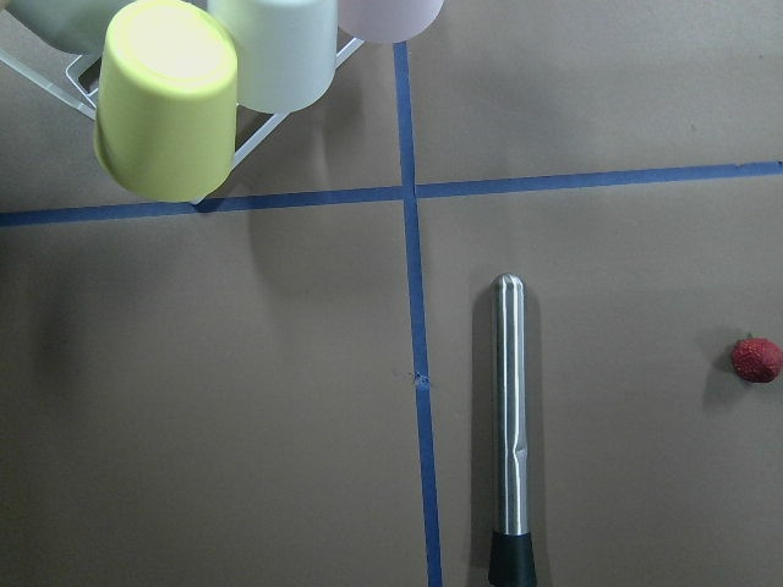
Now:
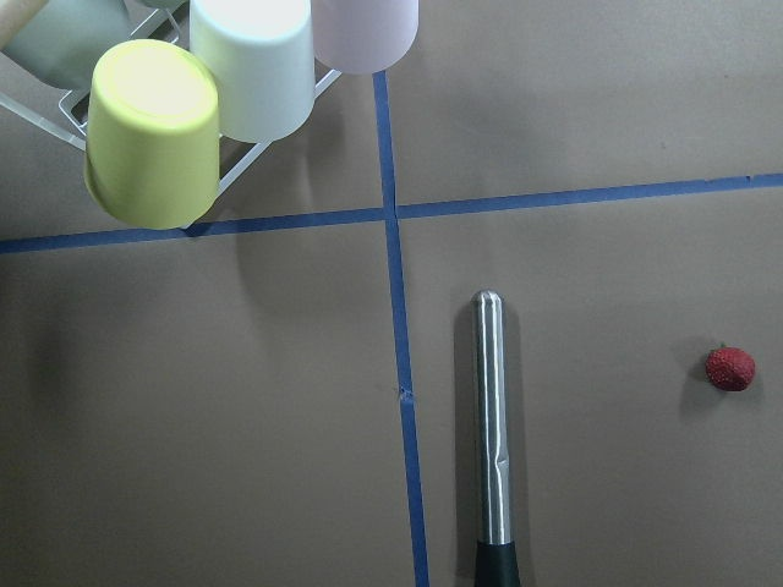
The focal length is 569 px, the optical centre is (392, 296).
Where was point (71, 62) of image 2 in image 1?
[80, 24]
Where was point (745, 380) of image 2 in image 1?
[773, 372]
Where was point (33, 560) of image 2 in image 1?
[35, 543]
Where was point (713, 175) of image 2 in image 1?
[745, 159]
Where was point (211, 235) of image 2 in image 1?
[222, 211]
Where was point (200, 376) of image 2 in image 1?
[209, 357]
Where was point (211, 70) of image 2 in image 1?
[230, 32]
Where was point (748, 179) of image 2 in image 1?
[780, 164]
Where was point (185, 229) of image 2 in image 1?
[195, 204]
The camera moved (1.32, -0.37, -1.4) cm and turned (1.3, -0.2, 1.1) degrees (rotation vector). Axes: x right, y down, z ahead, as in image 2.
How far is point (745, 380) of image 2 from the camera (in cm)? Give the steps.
Match in image 1: (773, 372)
Lens distortion: small
With the camera's turn undone = (773, 372) rotated by (-1.3, 0.2, -1.1) degrees = (779, 378)
Shift in x = 779 - 745 = 34 px
Pixels from centre = 779 - 392 = 387 px
Depth = (focal length * move right - pixels from centre * move ahead) / shift = (569 * 1.32 - 387 * (-1.4)) / 34 = (751.08 - (-541.8)) / 34 = 1292.88 / 34 = 38.0 cm
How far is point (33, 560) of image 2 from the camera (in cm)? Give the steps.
Match in image 1: (35, 543)
Lens distortion: small
With the camera's turn undone = (35, 543) rotated by (-1.3, 0.2, -1.1) degrees = (39, 565)
Shift in x = 39 - 33 = 6 px, too small to triangulate
Estimated depth ≈ 40.9 cm
